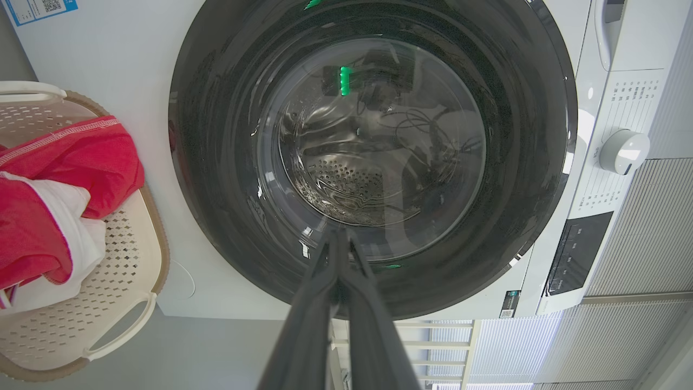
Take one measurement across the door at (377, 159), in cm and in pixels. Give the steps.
Physical span ≈ 42.6 cm
Opposite edges: (177, 159), (563, 159)
Span in pixels = 563 - 177 = 386 px
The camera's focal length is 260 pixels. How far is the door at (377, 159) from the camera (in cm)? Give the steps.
Distance = focal length * physical span / span in pixels = 260 * 42.6 / 386 = 28.7 cm
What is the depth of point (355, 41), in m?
0.277
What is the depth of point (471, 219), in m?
0.330
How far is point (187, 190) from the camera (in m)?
0.319
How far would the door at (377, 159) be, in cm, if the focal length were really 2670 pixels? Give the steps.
Distance = focal length * physical span / span in pixels = 2670 * 42.6 / 386 = 294.7 cm
